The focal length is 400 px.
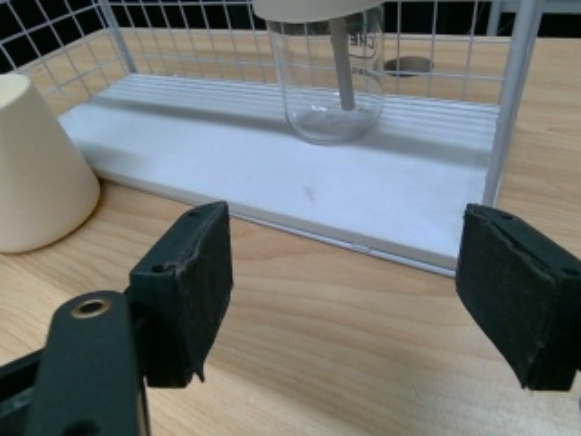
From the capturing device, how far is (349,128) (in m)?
0.261

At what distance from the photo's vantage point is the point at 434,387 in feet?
0.527

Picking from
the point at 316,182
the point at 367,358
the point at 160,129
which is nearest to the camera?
the point at 367,358

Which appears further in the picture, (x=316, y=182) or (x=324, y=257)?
(x=316, y=182)

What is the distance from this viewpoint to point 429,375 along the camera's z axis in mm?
165

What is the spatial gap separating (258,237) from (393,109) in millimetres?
144

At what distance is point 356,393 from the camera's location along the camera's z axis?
0.542 ft

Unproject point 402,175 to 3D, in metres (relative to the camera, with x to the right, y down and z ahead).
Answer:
(0.068, -0.026, 0.236)

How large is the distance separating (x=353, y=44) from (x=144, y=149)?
7.21 inches

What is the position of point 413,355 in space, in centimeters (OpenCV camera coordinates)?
(5.5, 6.1, 17.2)

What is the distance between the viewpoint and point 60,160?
264mm

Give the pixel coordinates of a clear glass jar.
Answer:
(325,77)

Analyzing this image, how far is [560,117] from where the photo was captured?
0.281m

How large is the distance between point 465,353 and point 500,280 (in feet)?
0.340

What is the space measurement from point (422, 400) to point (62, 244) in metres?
0.244

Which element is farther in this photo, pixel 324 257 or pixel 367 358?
pixel 324 257

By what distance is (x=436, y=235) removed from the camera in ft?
0.649

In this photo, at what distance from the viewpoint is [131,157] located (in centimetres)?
31.1
